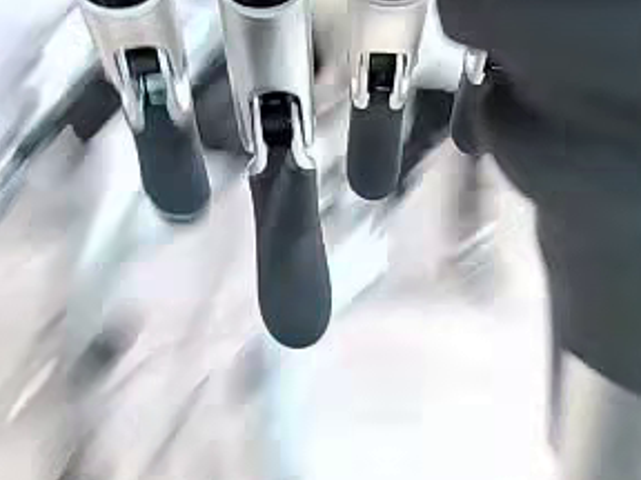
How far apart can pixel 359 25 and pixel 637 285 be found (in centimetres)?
8.2

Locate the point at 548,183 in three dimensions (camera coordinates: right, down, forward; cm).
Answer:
(2.3, -0.6, 7.0)

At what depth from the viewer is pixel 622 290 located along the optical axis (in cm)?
10.6

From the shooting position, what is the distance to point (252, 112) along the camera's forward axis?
16.3 cm

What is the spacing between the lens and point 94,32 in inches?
5.55

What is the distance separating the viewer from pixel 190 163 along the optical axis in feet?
0.57

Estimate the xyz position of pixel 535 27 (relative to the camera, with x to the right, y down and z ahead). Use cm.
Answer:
(1.9, -1.9, 6.1)

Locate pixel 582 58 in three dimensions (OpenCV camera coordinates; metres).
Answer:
(0.023, -0.016, 0.060)

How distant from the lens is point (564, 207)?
7.2cm

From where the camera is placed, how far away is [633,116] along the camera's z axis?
62 millimetres

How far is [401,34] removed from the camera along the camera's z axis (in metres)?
0.15

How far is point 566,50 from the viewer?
6.0cm

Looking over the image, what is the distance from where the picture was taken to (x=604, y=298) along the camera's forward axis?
0.11 metres

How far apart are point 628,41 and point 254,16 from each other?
3.98 inches
